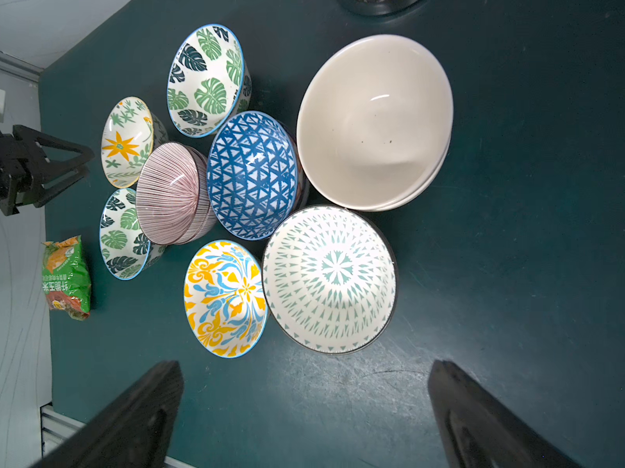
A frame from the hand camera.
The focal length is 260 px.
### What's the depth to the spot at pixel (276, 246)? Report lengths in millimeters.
242 millimeters.

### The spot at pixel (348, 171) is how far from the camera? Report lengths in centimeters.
24.5 centimeters.

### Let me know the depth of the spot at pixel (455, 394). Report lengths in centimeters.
8.5 centimeters.

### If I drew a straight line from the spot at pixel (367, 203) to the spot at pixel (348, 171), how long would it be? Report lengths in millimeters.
53 millimeters.

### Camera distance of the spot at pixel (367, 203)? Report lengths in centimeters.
20.4 centimeters.

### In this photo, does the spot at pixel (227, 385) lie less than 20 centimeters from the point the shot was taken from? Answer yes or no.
No.

